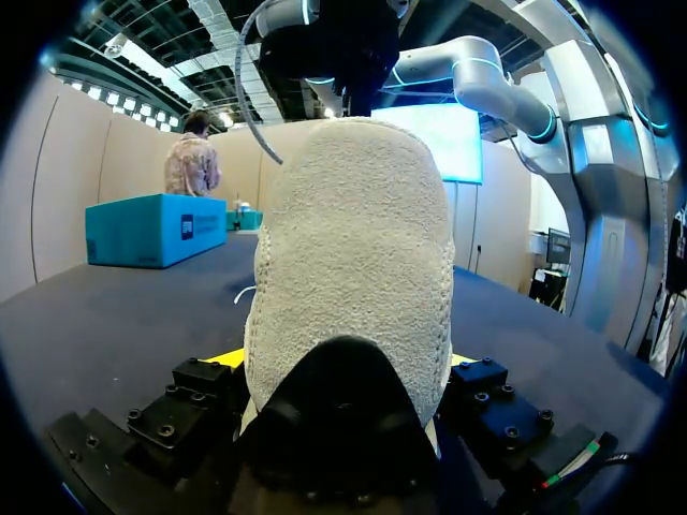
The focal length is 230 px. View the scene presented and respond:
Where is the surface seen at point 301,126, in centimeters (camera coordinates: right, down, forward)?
(-42.8, -144.5, 206.6)

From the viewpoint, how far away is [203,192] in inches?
46.85

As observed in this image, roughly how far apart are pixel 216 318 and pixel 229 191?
2499mm

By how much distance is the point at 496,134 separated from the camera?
88.47 inches

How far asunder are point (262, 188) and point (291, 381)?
2.468 metres

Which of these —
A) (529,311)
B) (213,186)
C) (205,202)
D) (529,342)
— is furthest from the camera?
(213,186)

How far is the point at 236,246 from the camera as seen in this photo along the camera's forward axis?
0.621m

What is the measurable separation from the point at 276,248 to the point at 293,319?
0.080ft

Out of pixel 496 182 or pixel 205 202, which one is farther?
pixel 496 182

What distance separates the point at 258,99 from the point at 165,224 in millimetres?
4627

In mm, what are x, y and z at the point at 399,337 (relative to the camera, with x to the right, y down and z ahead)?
(18, 23, 67)

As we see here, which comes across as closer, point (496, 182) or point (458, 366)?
point (458, 366)

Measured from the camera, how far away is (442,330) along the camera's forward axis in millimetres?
70

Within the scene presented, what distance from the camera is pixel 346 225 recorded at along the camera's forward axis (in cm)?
7.2

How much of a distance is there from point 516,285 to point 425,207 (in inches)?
120.80

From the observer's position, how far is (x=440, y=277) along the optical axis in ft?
0.234

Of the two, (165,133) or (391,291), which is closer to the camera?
(391,291)

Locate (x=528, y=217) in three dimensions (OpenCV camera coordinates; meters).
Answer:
(2.256, -0.548, 2.012)

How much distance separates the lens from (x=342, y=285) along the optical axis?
0.225 ft

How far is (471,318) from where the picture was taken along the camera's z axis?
0.225 metres

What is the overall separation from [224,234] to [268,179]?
1.780 m

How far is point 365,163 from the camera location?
74 mm

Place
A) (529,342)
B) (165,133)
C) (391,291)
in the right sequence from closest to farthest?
(391,291) < (529,342) < (165,133)
